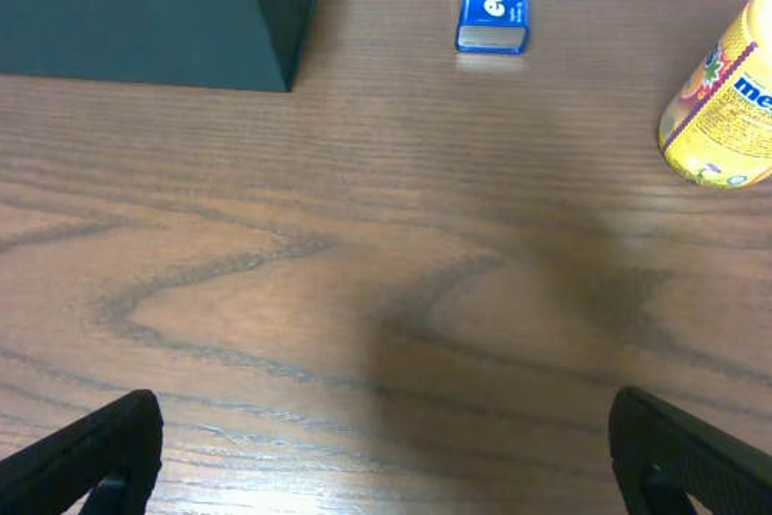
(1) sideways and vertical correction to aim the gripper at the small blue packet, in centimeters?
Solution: 6 centimeters right; 8 centimeters up
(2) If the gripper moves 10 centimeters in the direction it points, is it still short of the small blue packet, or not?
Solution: yes
